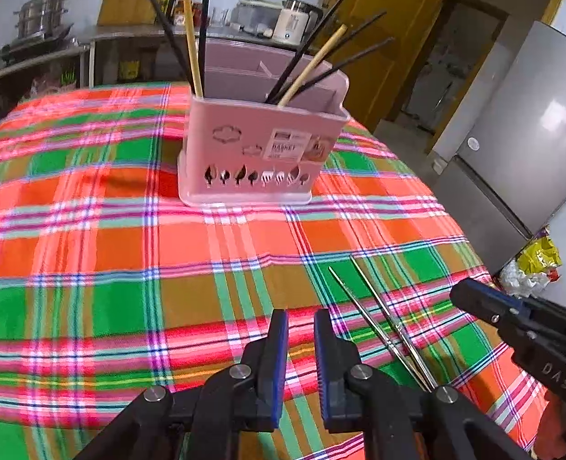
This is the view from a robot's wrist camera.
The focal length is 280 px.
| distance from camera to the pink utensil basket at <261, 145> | 9.4 in |
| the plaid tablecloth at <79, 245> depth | 7.5 in |
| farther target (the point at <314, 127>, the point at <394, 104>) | the point at <394, 104> |
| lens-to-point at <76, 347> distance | 5.5 in |
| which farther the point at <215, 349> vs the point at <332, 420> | the point at <215, 349> |
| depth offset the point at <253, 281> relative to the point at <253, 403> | 6.0 in |
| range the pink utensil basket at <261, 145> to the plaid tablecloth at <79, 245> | 7.2 in |
